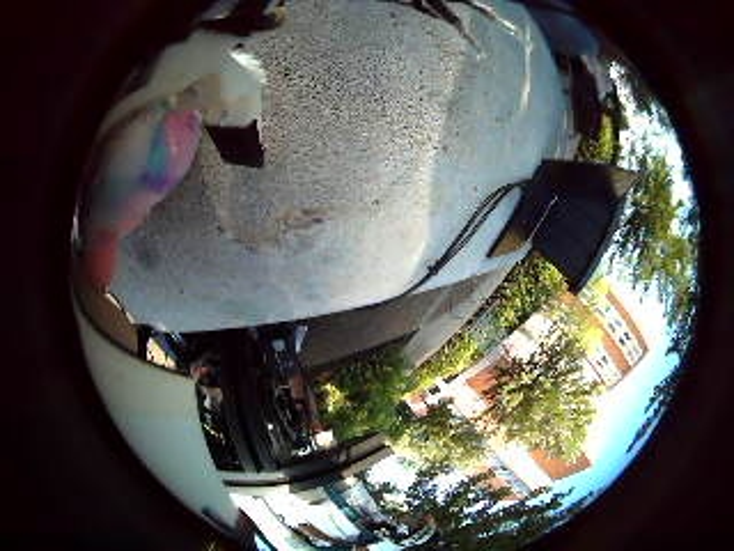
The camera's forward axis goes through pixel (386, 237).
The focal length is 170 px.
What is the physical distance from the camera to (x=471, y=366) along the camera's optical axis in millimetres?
4359

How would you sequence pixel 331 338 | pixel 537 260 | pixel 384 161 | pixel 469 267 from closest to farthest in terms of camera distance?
pixel 384 161, pixel 469 267, pixel 331 338, pixel 537 260

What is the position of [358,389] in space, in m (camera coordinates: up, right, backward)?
(-1.390, -0.254, -1.493)

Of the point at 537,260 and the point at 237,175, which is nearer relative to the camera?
the point at 237,175

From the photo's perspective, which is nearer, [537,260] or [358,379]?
[358,379]

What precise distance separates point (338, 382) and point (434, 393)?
519.7 cm

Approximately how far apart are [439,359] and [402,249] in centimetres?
557.1

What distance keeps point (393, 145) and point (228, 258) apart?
14.2 centimetres

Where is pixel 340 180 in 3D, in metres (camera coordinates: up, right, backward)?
(0.049, -0.029, -0.108)

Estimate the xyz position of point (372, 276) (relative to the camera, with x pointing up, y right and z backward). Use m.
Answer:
(-0.025, -0.012, -0.195)

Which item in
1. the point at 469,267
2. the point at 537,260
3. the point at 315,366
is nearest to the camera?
the point at 469,267

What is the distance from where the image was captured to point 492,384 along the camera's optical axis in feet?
11.889

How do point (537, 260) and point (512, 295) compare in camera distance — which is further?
point (512, 295)

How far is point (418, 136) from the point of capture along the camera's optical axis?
113 mm

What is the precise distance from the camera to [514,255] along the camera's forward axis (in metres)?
0.620

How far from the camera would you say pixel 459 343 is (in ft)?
14.045

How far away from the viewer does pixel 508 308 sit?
3.649m

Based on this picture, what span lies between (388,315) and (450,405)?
5.346 m

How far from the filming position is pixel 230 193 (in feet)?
0.245

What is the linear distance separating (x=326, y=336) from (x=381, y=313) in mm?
472

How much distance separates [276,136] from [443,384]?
264.45 inches

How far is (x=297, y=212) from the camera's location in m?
0.106

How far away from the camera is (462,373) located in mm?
4488
